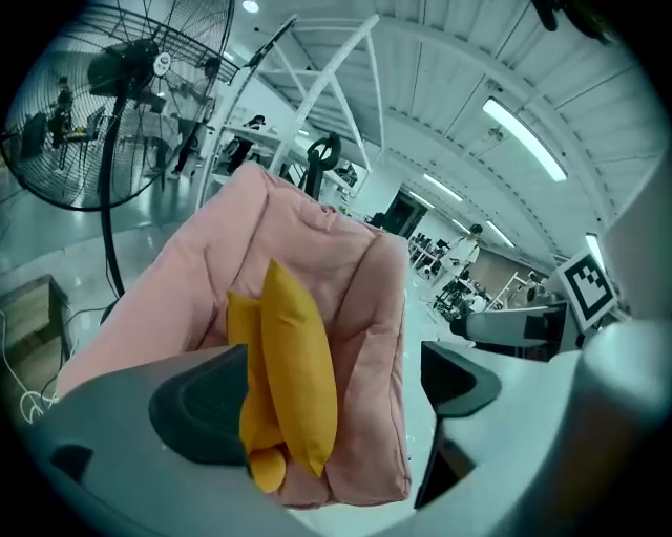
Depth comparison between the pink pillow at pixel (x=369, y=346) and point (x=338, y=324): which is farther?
point (x=338, y=324)
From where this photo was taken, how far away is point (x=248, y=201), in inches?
about 16 in
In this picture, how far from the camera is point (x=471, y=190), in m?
about 3.21 m
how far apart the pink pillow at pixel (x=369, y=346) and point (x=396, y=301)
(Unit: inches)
about 6 in
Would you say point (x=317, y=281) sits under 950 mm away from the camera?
yes
